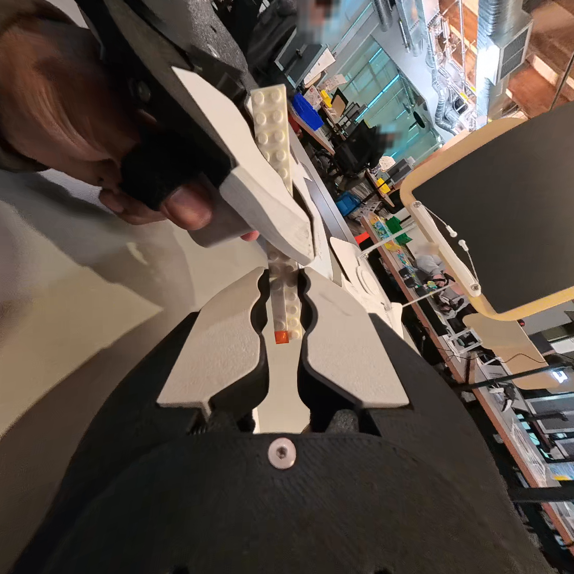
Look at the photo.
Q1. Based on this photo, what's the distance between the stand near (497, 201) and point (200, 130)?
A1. 554 mm.

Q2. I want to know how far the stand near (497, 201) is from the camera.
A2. 440 mm.

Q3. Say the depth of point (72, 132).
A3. 107 mm.

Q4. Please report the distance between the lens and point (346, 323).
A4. 89 mm.

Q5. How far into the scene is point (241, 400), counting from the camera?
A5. 70 mm.

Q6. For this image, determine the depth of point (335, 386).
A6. 67 mm.

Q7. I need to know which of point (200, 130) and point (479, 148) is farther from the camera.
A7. Point (479, 148).

